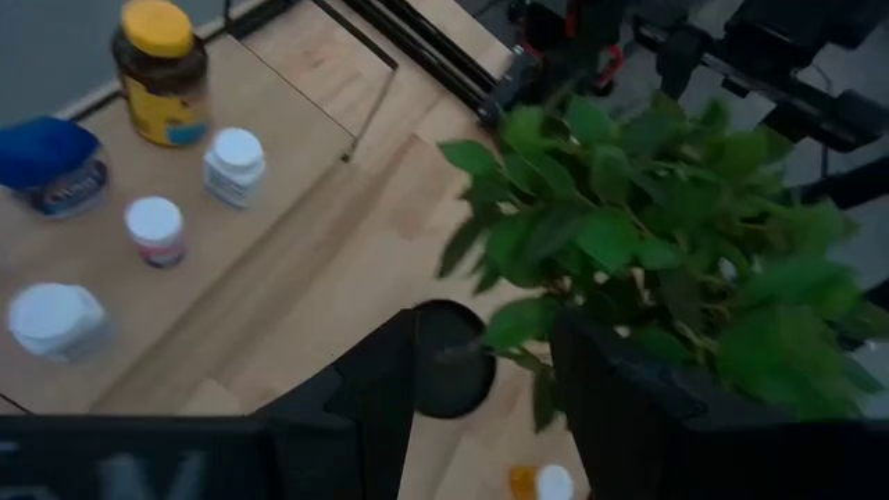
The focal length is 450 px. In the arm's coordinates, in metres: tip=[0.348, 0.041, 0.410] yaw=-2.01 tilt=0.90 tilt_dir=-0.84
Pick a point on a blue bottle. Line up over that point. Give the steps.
Blue bottle: pixel (53, 165)
Spot straight below the gripper: (273, 439)
Gap right in the picture ≈ -0.204 m
Gap up in the picture ≈ 0.176 m
Picture right, in the arm's axes = (cos(yaw), sin(yaw)) = (cos(-2.01), sin(-2.01)) = (-0.425, -0.905)
Picture up, in the arm's axes = (-sin(yaw), cos(yaw)) = (0.905, -0.425)
Move = gap right * picture right + gap up * picture up = -0.204 * (-0.425, -0.905) + 0.176 * (0.905, -0.425) = (0.246, 0.110) m
New position = tip + move = (0.348, 0.041) + (0.246, 0.110) = (0.594, 0.151) m
Distance to move = sqrt(0.246^2 + 0.110^2) = 0.269 m
Already lined up (within 0.02 m)? 0.269 >= 0.02, so no
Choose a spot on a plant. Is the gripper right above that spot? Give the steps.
Plant: pixel (720, 250)
Spot straight below the gripper: (273, 439)
Gap right in the picture ≈ 0.158 m
Gap up in the picture ≈ 0.071 m
Picture right, in the arm's axes = (cos(yaw), sin(yaw)) = (cos(-2.01), sin(-2.01)) = (-0.425, -0.905)
Picture up, in the arm's axes = (-sin(yaw), cos(yaw)) = (0.905, -0.425)
Move = gap right * picture right + gap up * picture up = 0.158 * (-0.425, -0.905) + 0.071 * (0.905, -0.425) = (-0.003, -0.173) m
New position = tip + move = (0.348, 0.041) + (-0.003, -0.173) = (0.345, -0.132) m
Distance to move = sqrt((-0.003)^2 + (-0.173)^2) = 0.173 m
Lined up (within 0.02 m)? 0.173 >= 0.02, so no
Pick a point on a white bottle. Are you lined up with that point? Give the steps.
White bottle: pixel (232, 159)
Spot straight below the gripper: (273, 439)
Gap right in the picture ≈ -0.087 m
Gap up in the picture ≈ 0.220 m
Picture right, in the arm's axes = (cos(yaw), sin(yaw)) = (cos(-2.01), sin(-2.01)) = (-0.425, -0.905)
Picture up, in the arm's axes = (-sin(yaw), cos(yaw)) = (0.905, -0.425)
Move = gap right * picture right + gap up * picture up = -0.087 * (-0.425, -0.905) + 0.220 * (0.905, -0.425) = (0.236, -0.015) m
New position = tip + move = (0.348, 0.041) + (0.236, -0.015) = (0.584, 0.026) m
Distance to move = sqrt(0.236^2 + (-0.015)^2) = 0.236 m
Lined up (within 0.02 m)? 0.236 >= 0.02, so no
